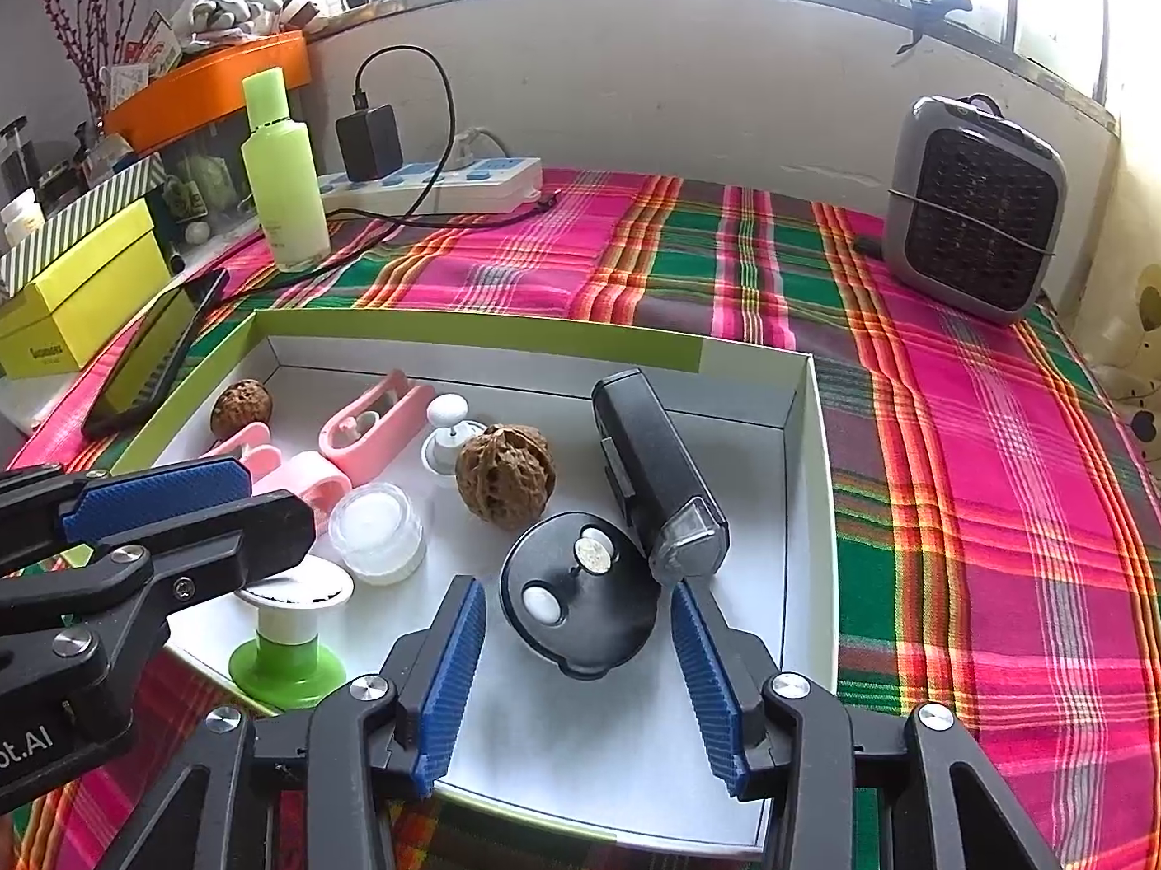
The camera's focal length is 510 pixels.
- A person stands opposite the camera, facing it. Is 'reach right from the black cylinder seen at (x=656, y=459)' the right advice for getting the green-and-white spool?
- yes
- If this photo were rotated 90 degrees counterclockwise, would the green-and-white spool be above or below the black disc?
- below
